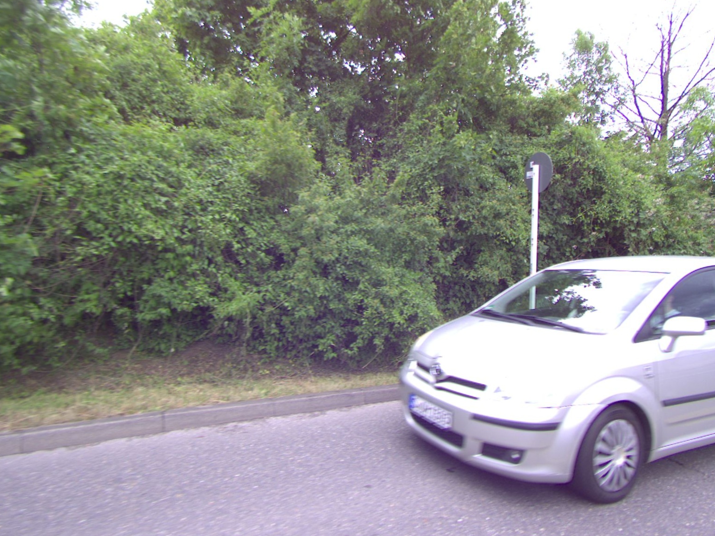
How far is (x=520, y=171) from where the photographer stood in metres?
8.64

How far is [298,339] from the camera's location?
21.8 feet

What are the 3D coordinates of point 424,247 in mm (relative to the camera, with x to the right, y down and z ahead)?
(1156, -342, 7946)

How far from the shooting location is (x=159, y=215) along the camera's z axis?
5.29 meters

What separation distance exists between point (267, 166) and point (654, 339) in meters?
4.81

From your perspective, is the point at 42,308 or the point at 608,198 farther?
the point at 608,198

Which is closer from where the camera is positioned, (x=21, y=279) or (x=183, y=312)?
(x=21, y=279)

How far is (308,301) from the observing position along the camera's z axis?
231 inches

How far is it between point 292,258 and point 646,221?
7.64m

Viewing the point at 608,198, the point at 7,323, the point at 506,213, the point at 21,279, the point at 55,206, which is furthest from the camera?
the point at 608,198

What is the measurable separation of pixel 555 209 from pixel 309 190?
540 centimetres

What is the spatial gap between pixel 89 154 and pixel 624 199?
338 inches

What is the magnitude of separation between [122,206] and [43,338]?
158 centimetres

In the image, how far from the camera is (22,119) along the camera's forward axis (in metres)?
4.54

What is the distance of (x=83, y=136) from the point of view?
16.8 ft

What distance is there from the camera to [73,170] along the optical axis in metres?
4.83

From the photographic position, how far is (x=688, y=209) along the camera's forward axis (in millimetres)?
10816

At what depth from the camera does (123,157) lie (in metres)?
5.06

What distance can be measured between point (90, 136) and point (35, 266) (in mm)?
1492

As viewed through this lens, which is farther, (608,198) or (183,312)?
(608,198)

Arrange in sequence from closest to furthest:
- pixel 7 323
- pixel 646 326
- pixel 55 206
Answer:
pixel 646 326, pixel 7 323, pixel 55 206

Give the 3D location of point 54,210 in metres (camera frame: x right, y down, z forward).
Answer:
(-3.02, -0.55, 4.54)

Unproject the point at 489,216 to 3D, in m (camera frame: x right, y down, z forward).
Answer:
(2.29, -0.85, 7.96)
